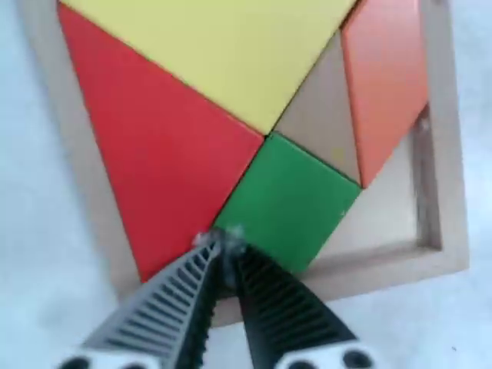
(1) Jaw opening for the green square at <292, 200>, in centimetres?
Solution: It's about 3.4 centimetres across.
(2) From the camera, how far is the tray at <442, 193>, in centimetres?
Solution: Depth: 11.4 centimetres.
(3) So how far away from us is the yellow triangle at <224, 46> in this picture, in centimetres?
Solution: It's about 9.6 centimetres away.
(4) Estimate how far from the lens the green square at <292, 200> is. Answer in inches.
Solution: Somewhere near 4.2 inches.
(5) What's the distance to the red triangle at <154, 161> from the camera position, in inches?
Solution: 4.0 inches from the camera.
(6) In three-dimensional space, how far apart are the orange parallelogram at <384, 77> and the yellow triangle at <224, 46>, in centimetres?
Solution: Best guess: 4.7 centimetres.
